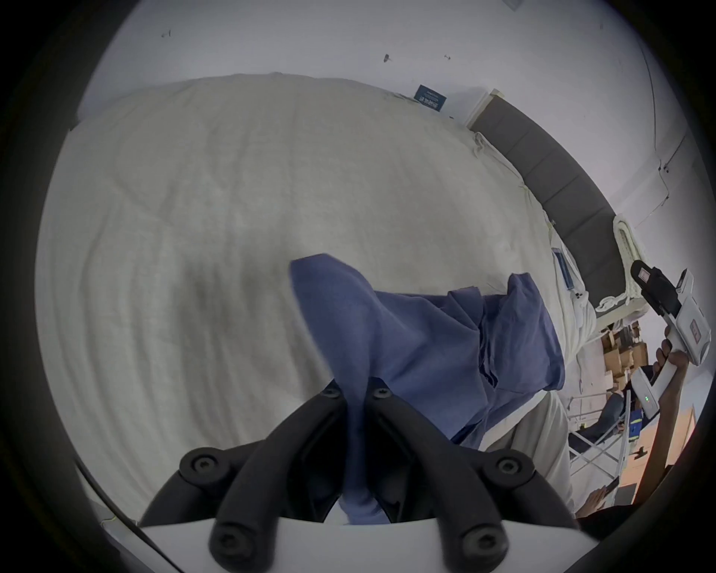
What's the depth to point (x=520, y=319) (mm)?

220 millimeters

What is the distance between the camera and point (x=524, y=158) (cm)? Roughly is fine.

62 centimeters

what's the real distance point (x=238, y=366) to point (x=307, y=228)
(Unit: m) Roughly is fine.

0.15 meters

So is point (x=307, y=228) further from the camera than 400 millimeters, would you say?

no

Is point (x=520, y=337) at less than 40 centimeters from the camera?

yes

